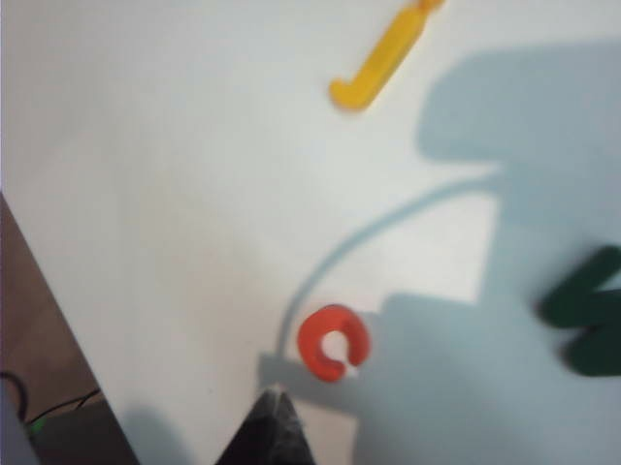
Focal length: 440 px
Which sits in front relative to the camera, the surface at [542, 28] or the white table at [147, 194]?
The surface at [542, 28], it seems.
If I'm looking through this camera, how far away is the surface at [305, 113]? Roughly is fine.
Its depth is about 145 mm.
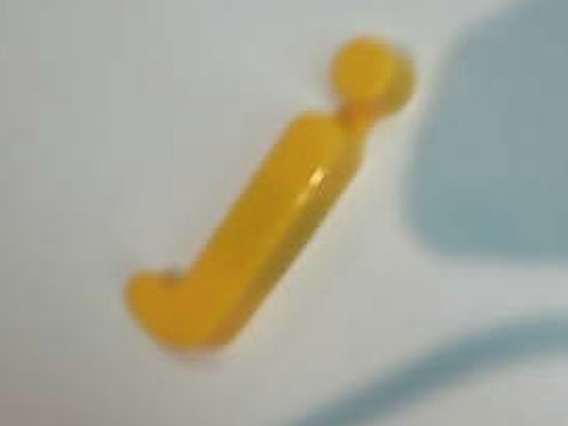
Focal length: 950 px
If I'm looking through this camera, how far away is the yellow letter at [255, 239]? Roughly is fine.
Its depth is about 100 mm.
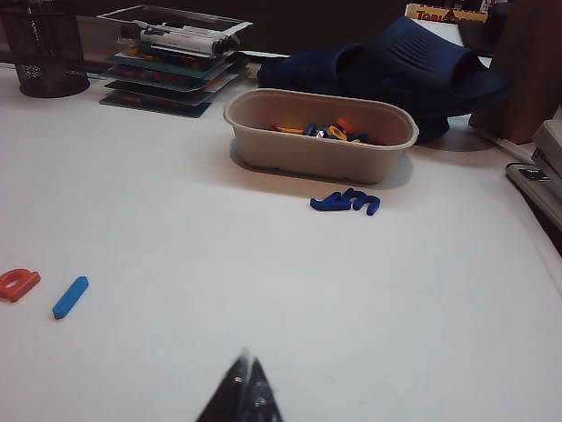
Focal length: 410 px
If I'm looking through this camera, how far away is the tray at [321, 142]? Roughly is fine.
Its depth is about 372 mm.
